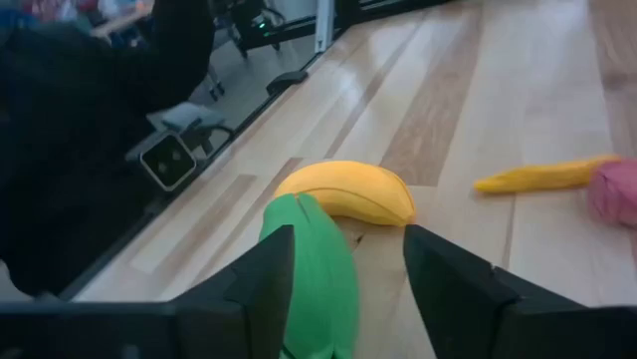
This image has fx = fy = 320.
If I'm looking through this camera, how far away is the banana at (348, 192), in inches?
7 inches
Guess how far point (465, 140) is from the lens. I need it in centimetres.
23 centimetres
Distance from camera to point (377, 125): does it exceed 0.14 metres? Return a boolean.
true
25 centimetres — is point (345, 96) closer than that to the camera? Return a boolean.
false
